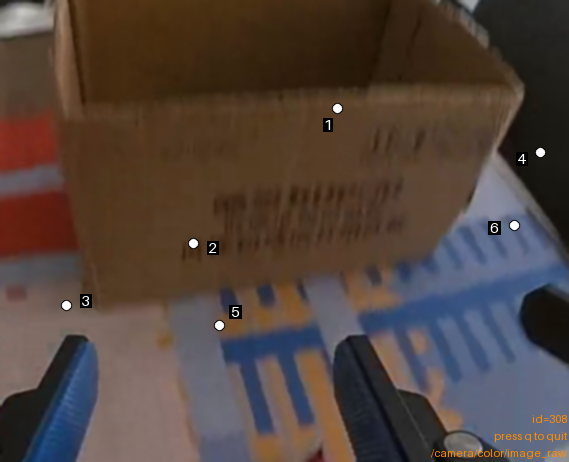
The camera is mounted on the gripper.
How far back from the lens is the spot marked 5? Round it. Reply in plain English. The range from the camera to the spot marked 5 is 31 centimetres.
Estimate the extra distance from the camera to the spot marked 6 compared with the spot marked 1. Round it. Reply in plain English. Seen from the camera, the spot marked 6 lies further off than the spot marked 1 by about 18 centimetres.
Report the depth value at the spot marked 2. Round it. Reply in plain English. The camera is separated from the spot marked 2 by 27 centimetres.
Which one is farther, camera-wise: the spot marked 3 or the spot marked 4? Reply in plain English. For the spot marked 3 versus the spot marked 4, the deeper object is the spot marked 4.
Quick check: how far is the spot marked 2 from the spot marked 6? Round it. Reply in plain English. The segment joining the spot marked 2 and the spot marked 6 has a length of 28 centimetres.
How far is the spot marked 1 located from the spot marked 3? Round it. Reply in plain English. From the spot marked 1 to the spot marked 3 it is 20 centimetres.
